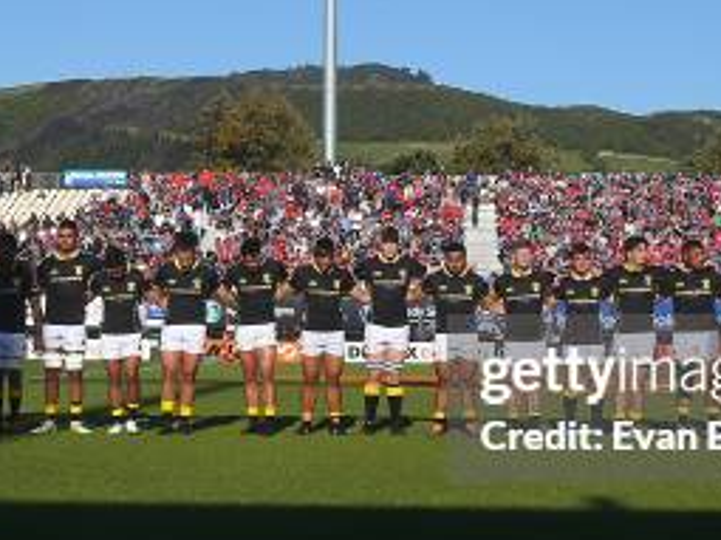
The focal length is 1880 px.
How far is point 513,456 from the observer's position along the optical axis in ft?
51.8

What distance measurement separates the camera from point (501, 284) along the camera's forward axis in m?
20.5

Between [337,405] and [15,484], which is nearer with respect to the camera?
[15,484]

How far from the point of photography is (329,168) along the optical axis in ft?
219

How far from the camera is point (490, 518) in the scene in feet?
43.6

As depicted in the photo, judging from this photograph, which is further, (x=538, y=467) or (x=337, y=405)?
(x=337, y=405)

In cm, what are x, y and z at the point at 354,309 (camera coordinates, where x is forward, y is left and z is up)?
(3218, 10, -67)

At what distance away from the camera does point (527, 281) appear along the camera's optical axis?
66.9 ft

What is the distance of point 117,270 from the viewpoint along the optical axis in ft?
67.7

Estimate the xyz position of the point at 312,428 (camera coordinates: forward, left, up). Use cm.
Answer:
(2161, 55, -181)

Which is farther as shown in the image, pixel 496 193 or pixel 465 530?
pixel 496 193

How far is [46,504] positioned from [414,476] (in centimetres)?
369

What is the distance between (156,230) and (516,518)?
47267 mm

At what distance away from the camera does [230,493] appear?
14618 mm

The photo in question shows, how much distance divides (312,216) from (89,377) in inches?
1135

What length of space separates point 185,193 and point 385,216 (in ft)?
26.7

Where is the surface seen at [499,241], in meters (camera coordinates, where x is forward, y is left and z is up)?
(59.36, -4.34, 0.89)

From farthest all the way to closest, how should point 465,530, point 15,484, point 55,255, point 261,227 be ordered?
point 261,227 > point 55,255 > point 15,484 > point 465,530

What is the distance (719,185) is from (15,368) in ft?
149

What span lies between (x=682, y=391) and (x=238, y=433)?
19.8ft

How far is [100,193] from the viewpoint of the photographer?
68392 mm

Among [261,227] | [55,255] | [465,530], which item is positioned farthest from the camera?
[261,227]

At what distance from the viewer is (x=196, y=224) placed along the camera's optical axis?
61.5m
